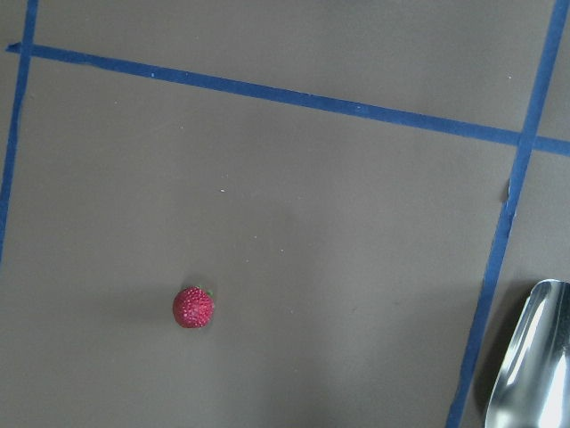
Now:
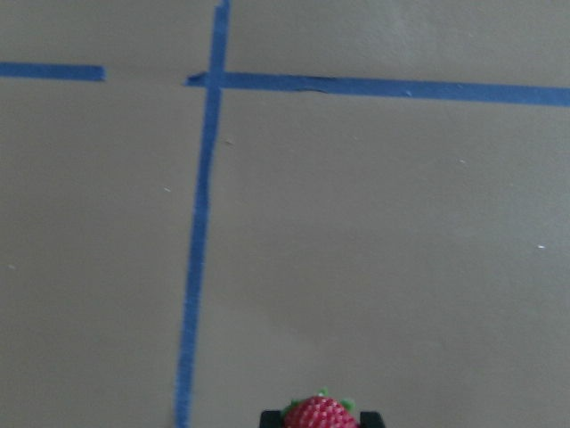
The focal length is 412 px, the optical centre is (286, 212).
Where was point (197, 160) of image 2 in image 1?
[11, 107]
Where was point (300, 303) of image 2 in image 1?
[72, 212]
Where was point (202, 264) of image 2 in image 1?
[11, 179]
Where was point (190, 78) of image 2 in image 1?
[9, 46]
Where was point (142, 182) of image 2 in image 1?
out of view
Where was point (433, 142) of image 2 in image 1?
[164, 112]
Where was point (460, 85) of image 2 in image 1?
[186, 73]
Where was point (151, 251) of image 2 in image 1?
out of view
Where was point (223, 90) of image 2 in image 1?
[31, 57]
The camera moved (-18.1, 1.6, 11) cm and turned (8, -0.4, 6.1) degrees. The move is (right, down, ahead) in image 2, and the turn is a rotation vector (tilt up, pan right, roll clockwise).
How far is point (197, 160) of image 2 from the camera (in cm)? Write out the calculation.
Match in image 1: (11, 107)
Lens distortion: small
Corrected for the turn = (11, 107) rotated by (-8, 0.4, -6.1) degrees = (14, 195)
Disparity in x = 14 − 197 = -183 px
Pixels from centre = 14 − 286 = -272 px
Depth = (focal length × move right − pixels from centre × move ahead) / disparity = (412 × (-18.1) − (-272) × 11) / (-183) = (-7457.2 − (-2992)) / (-183) = -4465.2 / (-183) = 24.4 cm
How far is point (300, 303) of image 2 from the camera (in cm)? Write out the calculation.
Match in image 1: (72, 212)
Lens distortion: small
Corrected for the turn = (72, 212) rotated by (-8, 0.4, -6.1) degrees = (77, 293)
Disparity in x = 77 − 300 = -223 px
Pixels from centre = 77 − 286 = -209 px
Depth = (focal length × move right − pixels from centre × move ahead) / disparity = (412 × (-18.1) − (-209) × 11) / (-223) = (-7457.2 − (-2299)) / (-223) = -5158.2 / (-223) = 23.1 cm
